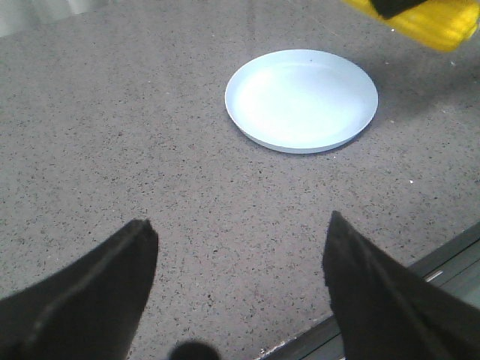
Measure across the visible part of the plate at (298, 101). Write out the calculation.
Actual span ≈ 18.1 cm
Edges: (225, 101), (377, 101)
Apparent span = 377 - 225 = 152 px
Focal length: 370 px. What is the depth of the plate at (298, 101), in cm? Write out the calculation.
Depth = focal length · actual span / apparent span = 370 · 18.1 / 152 = 44.1 cm
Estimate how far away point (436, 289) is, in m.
0.08
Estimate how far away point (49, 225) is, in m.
0.38
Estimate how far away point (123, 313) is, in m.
0.09
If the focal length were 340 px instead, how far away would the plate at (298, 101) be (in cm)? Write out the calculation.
Depth = focal length · actual span / apparent span = 340 · 18.1 / 152 = 40.5 cm
